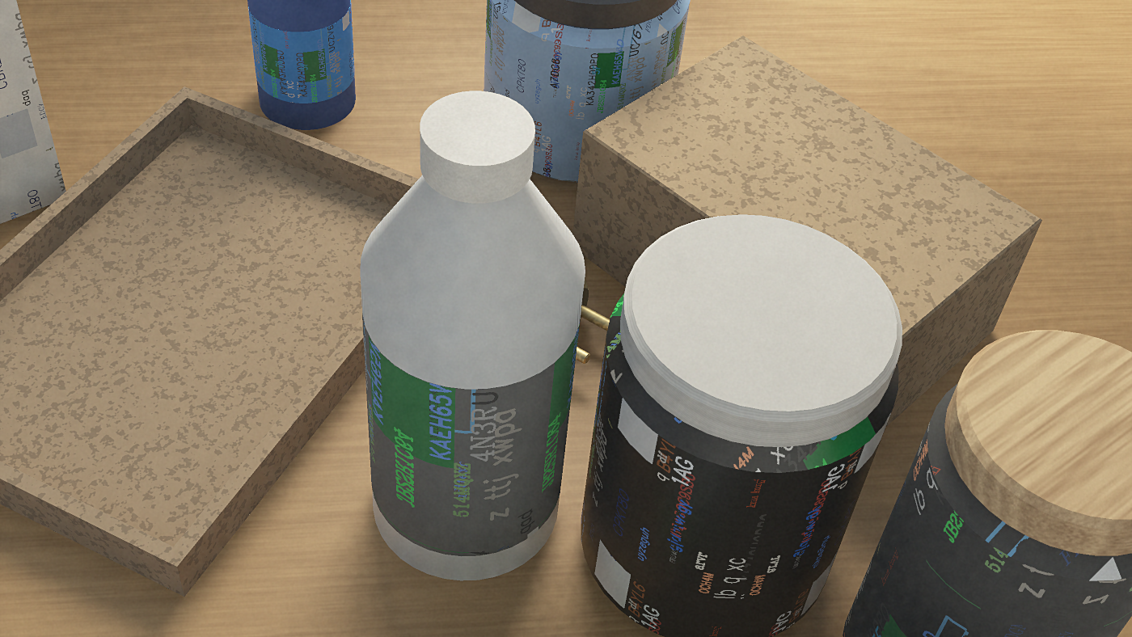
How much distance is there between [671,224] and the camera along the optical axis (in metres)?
0.522

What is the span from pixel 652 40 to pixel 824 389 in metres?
0.221

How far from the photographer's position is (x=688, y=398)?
1.230ft

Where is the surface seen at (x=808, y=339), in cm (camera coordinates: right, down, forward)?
(6.7, 0.6, 38.8)

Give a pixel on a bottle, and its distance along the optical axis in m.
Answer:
(470,347), 0.382 m

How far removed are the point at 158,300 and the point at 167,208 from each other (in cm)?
5.1

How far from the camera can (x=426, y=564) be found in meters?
0.466

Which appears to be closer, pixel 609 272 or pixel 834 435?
pixel 834 435

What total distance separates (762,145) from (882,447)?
12.2 cm

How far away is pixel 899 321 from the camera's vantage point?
1.304ft

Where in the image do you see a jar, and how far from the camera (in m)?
(736, 424), 0.374 m

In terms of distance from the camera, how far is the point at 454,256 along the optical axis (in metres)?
0.374

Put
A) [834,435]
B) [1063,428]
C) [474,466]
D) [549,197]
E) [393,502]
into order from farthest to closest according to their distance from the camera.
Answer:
[549,197], [393,502], [474,466], [834,435], [1063,428]

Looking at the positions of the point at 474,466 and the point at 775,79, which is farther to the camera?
the point at 775,79

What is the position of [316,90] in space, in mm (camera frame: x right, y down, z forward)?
(-107, -97, 601)

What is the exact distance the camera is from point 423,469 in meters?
0.427

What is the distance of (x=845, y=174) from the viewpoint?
20.69 inches

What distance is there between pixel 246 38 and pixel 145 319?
181mm

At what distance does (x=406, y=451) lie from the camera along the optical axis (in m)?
0.425
